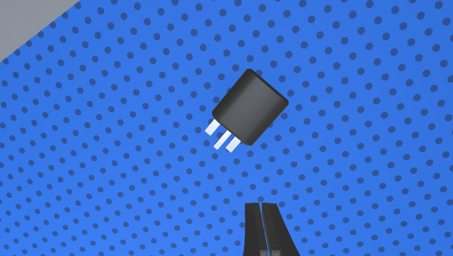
how far left or right do the fingers have to go to be in line with pixel (334,189)
Use mm.
Answer:
right by 77 millimeters
Q: lateral offset of pixel (392,74) from the end effector's fingertips. Use mm.
Answer:
right by 114 millimeters
Sideways, where's pixel (333,39) compared to the fingertips in mm?
Answer:
right by 67 millimeters
Give the sideways, vertical and forward/back distances from the fingertips to the charger. Use mm.
Answer:
left by 1 millimeter / up by 24 millimeters / forward by 90 millimeters
wrist view, how much up or down to line the jaws with pixel (333,39) in mm?
Answer:
up by 75 millimeters
Checking: how far is pixel (333,39) from my camera right now in mm?
Answer:
207 millimeters
